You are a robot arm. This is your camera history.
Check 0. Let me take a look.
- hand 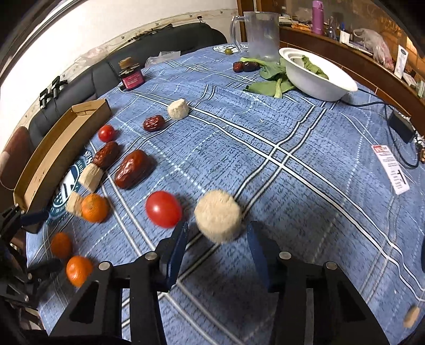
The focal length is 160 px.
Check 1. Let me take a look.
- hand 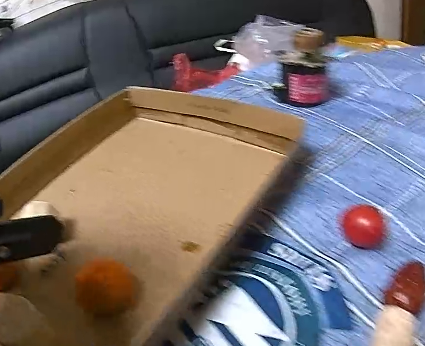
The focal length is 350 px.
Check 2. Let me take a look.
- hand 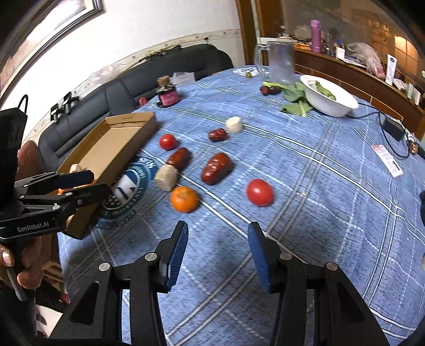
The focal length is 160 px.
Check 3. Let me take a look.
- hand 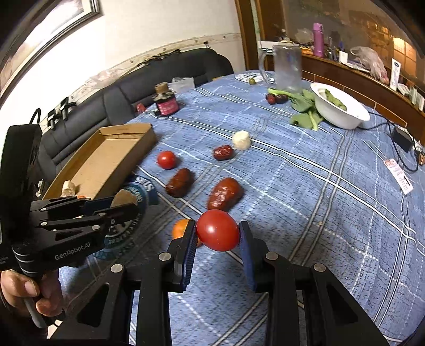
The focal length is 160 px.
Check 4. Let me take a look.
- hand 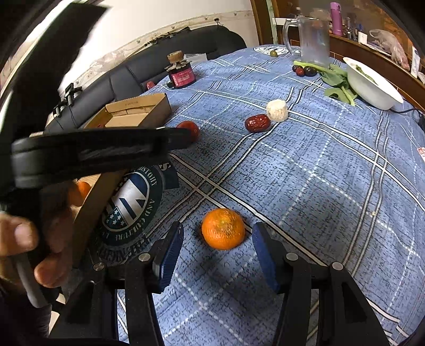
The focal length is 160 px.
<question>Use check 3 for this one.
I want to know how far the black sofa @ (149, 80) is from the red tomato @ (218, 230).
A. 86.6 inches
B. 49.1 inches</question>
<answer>B</answer>
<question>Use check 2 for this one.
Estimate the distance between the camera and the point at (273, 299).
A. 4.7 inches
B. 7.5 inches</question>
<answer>A</answer>
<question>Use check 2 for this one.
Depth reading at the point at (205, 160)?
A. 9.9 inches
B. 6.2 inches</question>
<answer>A</answer>
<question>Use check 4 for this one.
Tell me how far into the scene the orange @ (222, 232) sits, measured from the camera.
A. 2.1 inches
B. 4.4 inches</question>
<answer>B</answer>
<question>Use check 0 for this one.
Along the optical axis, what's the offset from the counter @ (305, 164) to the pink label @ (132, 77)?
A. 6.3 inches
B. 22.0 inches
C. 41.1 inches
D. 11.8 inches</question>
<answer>A</answer>
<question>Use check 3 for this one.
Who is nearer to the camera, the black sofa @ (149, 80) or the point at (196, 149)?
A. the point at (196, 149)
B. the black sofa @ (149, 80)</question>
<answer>A</answer>
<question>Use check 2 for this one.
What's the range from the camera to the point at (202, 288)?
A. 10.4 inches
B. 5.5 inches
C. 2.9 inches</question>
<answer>B</answer>
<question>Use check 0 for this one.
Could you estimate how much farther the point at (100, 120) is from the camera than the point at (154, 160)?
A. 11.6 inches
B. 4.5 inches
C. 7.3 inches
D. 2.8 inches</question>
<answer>D</answer>
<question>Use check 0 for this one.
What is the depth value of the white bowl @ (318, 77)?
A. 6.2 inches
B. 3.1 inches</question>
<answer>A</answer>
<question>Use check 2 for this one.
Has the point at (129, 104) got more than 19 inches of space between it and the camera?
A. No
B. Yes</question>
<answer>B</answer>
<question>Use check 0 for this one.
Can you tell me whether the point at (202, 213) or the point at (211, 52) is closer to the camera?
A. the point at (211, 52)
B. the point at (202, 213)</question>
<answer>B</answer>
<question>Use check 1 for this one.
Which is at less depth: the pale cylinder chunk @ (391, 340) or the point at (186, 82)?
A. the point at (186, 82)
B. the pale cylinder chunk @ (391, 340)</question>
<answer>B</answer>
